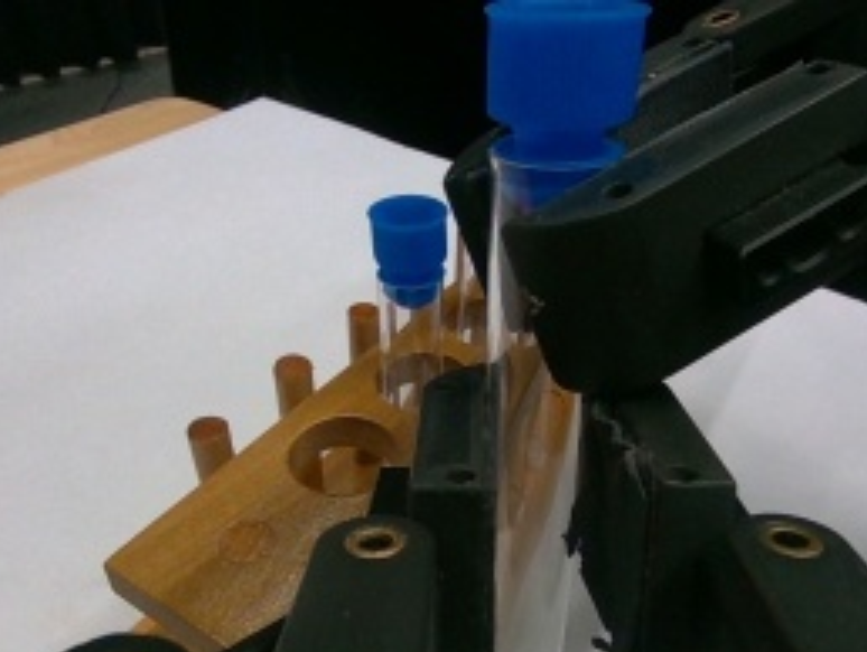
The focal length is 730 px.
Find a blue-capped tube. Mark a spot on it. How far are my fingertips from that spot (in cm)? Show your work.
Where the fingertips would meet: pixel (532, 453), depth ≈ 11.4 cm
Blue-capped tube: pixel (408, 216), depth ≈ 14.8 cm
Ahead = object depth - fingertip depth = 14.8 - 11.4 = 3.4 cm
Right of the fingertips ≈ -2.2 cm
Down from the fingertips ≈ -4.6 cm
Straight-line distance = √(ahead² + right² + down²) = √(3.4² + (-2.2)² + (-4.6)²) = 6.1 cm
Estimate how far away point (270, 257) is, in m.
0.364
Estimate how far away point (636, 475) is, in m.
0.076
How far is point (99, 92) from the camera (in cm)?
209.0
